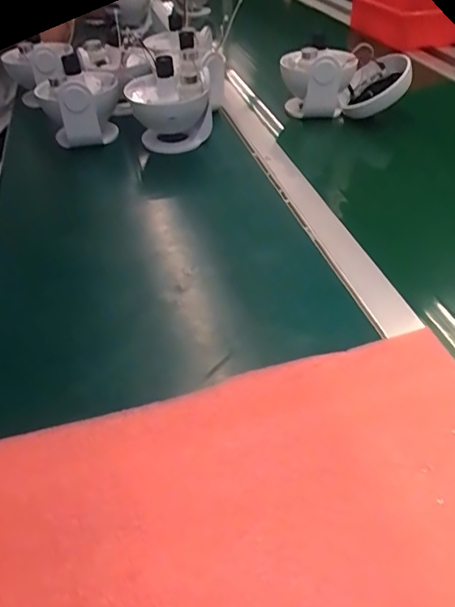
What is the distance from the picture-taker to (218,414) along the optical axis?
0.34 m

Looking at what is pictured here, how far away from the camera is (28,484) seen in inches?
12.23

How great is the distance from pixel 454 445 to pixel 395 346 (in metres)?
0.09

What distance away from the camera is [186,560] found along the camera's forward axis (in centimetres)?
26.9

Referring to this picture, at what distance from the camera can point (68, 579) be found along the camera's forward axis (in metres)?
0.27

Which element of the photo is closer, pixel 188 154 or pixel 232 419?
pixel 232 419

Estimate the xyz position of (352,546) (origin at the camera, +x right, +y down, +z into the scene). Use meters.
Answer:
(0.072, 0.141, 0.272)

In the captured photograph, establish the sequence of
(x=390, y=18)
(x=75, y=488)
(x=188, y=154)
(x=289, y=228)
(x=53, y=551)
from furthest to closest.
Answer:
(x=390, y=18), (x=188, y=154), (x=289, y=228), (x=75, y=488), (x=53, y=551)

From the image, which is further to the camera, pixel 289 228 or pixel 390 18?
pixel 390 18

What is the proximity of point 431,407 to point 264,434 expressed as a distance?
12.3 centimetres

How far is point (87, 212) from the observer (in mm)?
583

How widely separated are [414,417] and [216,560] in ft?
0.56

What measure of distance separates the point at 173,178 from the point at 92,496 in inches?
20.67

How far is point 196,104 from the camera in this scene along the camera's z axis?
2.091 ft

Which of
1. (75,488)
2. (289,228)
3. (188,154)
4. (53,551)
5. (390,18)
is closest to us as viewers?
(53,551)

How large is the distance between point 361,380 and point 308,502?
0.11 m

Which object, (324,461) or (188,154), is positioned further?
(188,154)

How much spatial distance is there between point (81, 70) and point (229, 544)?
0.65 metres

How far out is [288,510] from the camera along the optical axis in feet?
0.95

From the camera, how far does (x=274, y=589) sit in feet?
0.84

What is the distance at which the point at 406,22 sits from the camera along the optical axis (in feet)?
3.36

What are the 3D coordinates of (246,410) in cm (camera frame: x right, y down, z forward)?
(1.4, 7.8, 34.3)

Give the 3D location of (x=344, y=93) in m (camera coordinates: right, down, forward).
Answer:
(0.186, -0.334, 0.754)
